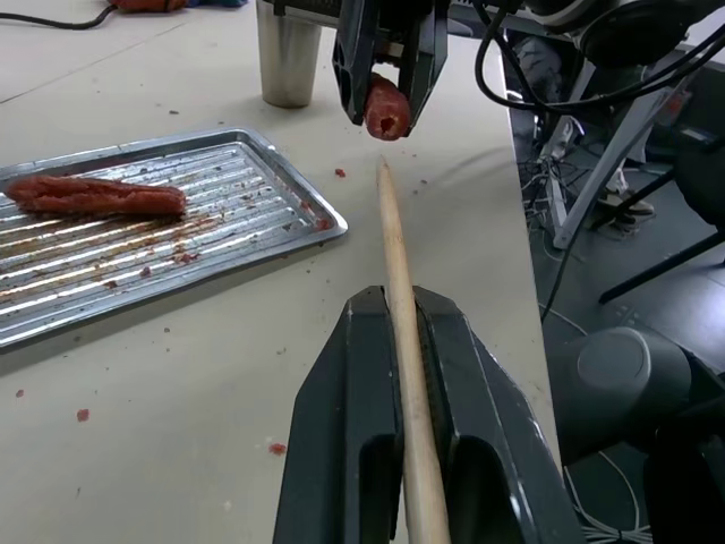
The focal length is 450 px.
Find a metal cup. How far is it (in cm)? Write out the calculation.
Location: (288, 40)
Edges: (260, 55), (318, 50)
Span in pixels = sqrt((318 - 260)**2 + (55 - 50)**2) = 58 px
Physical span ~ 5.1 cm
Depth = focal length * physical span / span in pixels = 450 * 5.1 / 58 = 39.6 cm
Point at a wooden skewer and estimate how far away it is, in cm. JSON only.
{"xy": [426, 515], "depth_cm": 5.8}
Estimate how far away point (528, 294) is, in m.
0.268
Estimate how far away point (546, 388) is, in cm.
21.9
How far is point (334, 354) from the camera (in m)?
0.074
